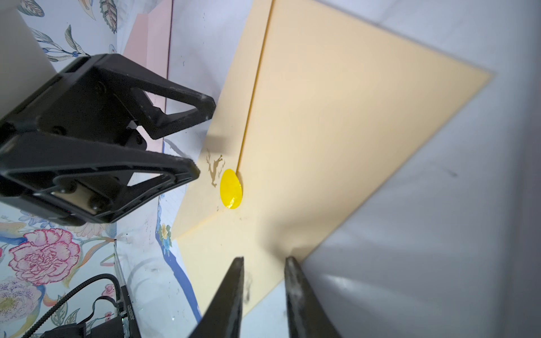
Query: Give me the in-plane correction for aiming the gripper at the round yellow sticker near (231, 189).
Result: left: 23mm, up: 15mm
